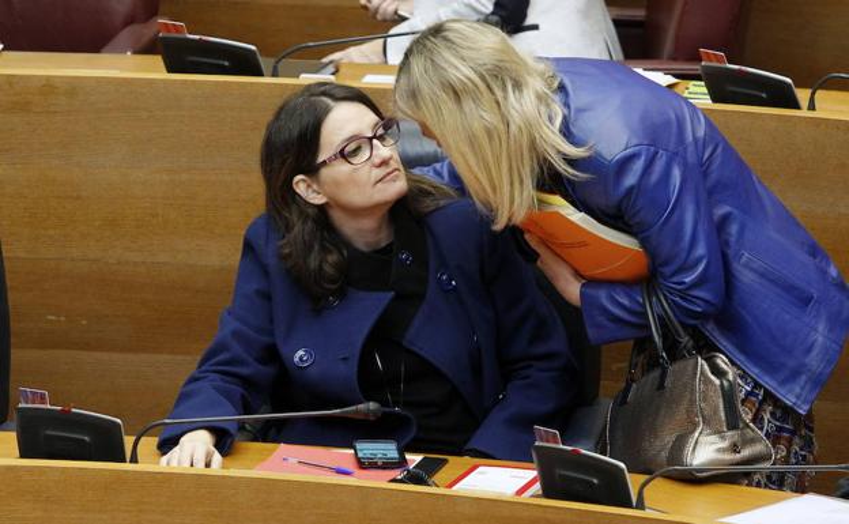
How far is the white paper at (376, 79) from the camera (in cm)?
994.4
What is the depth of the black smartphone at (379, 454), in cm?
881.3
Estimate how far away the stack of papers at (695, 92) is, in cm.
987.2
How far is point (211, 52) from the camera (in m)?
9.861
